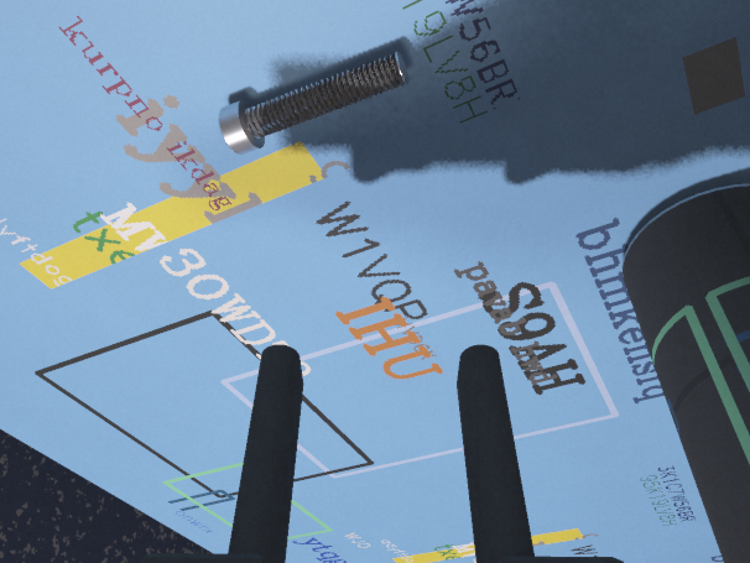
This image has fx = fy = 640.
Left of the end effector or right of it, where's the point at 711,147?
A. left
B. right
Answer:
B
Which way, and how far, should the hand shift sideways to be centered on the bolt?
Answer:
Left by 17 mm.
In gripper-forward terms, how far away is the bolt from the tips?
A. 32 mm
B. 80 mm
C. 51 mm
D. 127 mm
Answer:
C
